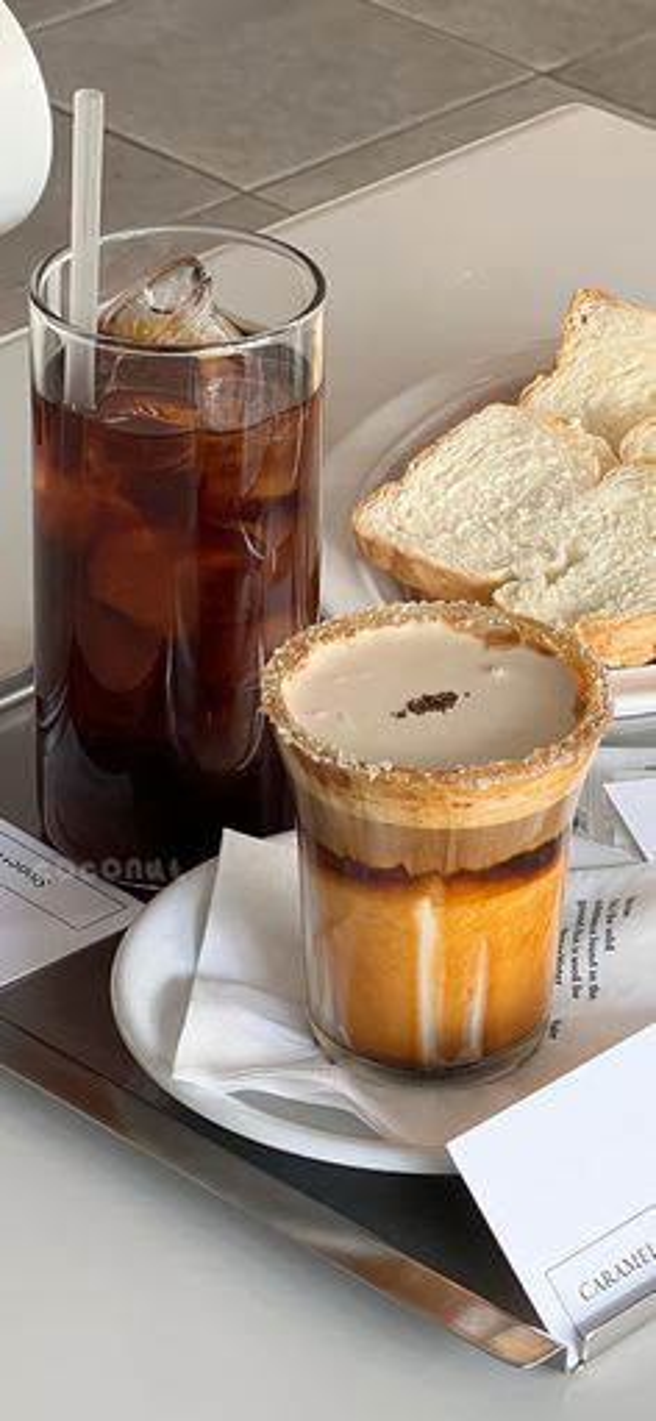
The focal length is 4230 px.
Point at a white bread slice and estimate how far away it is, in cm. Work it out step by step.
Location: (476, 501)
Endpoints: (373, 563), (590, 435)
Span in pixels = √((590 − 373)² + (563 − 435)²) = 252 px
Physical span ≈ 7.1 cm
Distance from the camera = focal length × physical span ÷ span in pixels = 4230 × 7.1 ÷ 252 = 119.2 cm
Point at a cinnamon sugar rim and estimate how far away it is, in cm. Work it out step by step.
Location: (462, 621)
Endpoints: (262, 685), (610, 699)
Span in pixels = √((610 − 262)² + (699 − 685)²) = 348 px
Physical span ≈ 7.5 cm
Distance from the camera = focal length × physical span ÷ span in pixels = 4230 × 7.5 ÷ 348 = 91.2 cm
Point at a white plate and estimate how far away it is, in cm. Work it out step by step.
Location: (262, 1113)
Endpoints: (112, 974), (451, 1135)
Span in pixels = √((451 − 112)² + (1135 − 974)²) = 375 px
Physical span ≈ 8.3 cm
Distance from the camera = focal length × physical span ÷ span in pixels = 4230 × 8.3 ÷ 375 = 93.6 cm
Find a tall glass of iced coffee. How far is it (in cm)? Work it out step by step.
Location: (170, 540)
Endpoints: (143, 885), (198, 229)
Span in pixels = √((198 − 143)² + (885 − 229)²) = 658 px
Physical span ≈ 15.5 cm
Distance from the camera = focal length × physical span ÷ span in pixels = 4230 × 15.5 ÷ 658 = 99.6 cm
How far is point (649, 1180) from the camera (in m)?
0.889
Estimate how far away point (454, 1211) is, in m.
0.907
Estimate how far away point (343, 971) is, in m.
0.921
